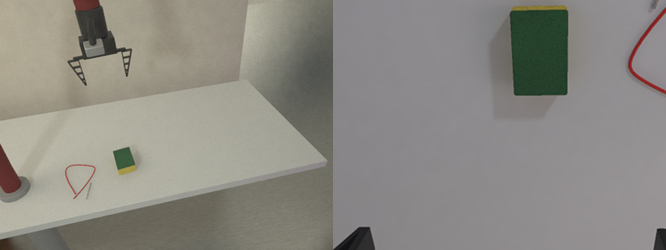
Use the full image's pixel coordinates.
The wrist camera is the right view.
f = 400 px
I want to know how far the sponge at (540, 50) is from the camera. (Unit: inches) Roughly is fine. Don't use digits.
Sixteen inches
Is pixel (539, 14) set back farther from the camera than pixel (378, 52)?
No
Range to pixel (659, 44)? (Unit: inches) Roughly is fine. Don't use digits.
Sixteen inches
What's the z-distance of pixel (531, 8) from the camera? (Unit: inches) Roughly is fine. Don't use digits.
Sixteen inches
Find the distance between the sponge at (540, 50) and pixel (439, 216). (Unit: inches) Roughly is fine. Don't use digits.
Eleven inches
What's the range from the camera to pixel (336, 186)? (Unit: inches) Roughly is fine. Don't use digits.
Twenty-two inches
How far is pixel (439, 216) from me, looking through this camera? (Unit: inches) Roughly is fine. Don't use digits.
Twenty-two inches
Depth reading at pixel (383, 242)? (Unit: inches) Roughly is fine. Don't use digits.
Twenty-three inches
